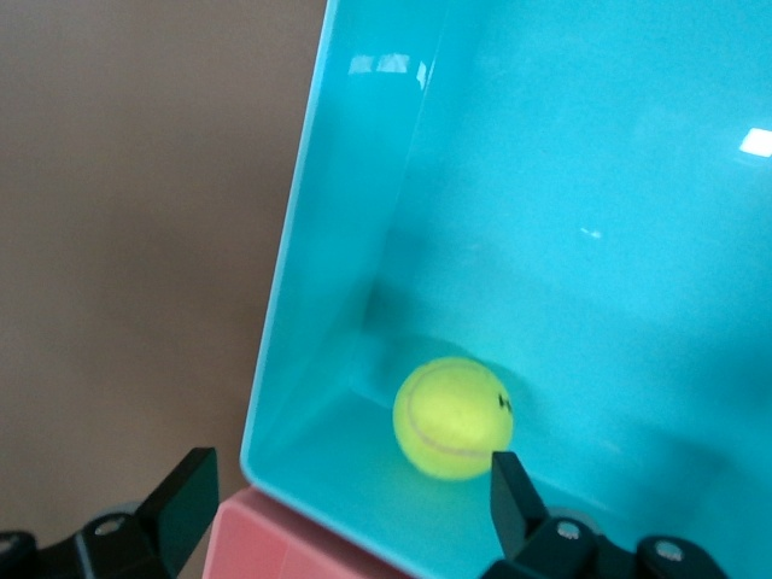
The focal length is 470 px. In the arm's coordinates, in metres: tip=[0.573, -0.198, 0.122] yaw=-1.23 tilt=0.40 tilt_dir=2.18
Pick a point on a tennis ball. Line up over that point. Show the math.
Tennis ball: at (454, 419)
Where the gripper would land: (429, 372)
Error right in the picture ≈ 0.018 m
Error up in the picture ≈ -0.015 m
Picture right, in the arm's axes = (cos(yaw), sin(yaw)) = (cos(-1.23), sin(-1.23)) = (0.334, -0.942)
Picture up, in the arm's axes = (-sin(yaw), cos(yaw)) = (0.942, 0.334)
Move = error right * picture right + error up * picture up = 0.018 * (0.334, -0.942) + (-0.015) * (0.942, 0.334) = (-0.008, -0.022) m
Target = tip + move = (0.573, -0.198) + (-0.008, -0.022) = (0.565, -0.220) m
Length of the move = sqrt((-0.008)^2 + (-0.022)^2) = 0.023 m
Lined up to begin with (within 0.02 m)? 0.023 >= 0.02, so no
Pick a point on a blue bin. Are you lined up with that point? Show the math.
Blue bin: at (532, 186)
Where the gripper would land: (429, 372)
Error right in the picture ≈ 0.045 m
Error up in the picture ≈ 0.093 m
Picture right, in the arm's axes = (cos(yaw), sin(yaw)) = (cos(-1.23), sin(-1.23)) = (0.334, -0.942)
Picture up, in the arm's axes = (-sin(yaw), cos(yaw)) = (0.942, 0.334)
Move = error right * picture right + error up * picture up = 0.045 * (0.334, -0.942) + 0.093 * (0.942, 0.334) = (0.103, -0.011) m
Target = tip + move = (0.573, -0.198) + (0.103, -0.011) = (0.676, -0.209) m
Length of the move = sqrt(0.103^2 + (-0.011)^2) = 0.104 m
Lined up (within 0.02 m)? 0.104 >= 0.02, so no
